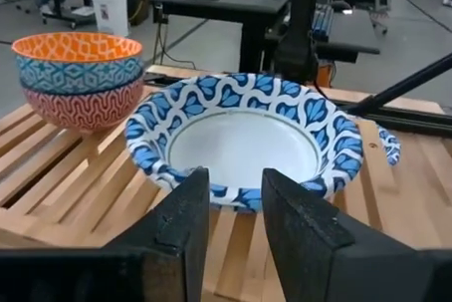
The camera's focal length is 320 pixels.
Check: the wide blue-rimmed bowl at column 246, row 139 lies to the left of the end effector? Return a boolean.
false

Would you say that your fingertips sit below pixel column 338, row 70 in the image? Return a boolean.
True.

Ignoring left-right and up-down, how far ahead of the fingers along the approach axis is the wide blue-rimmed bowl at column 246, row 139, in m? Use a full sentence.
The along-axis distance from the fingertips to the wide blue-rimmed bowl at column 246, row 139 works out to 0.176 meters.

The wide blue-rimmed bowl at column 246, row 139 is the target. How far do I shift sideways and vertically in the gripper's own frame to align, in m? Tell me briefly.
Go 0.025 meters to the right and 0.056 meters down.

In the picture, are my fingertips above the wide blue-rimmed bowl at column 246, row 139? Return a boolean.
False.

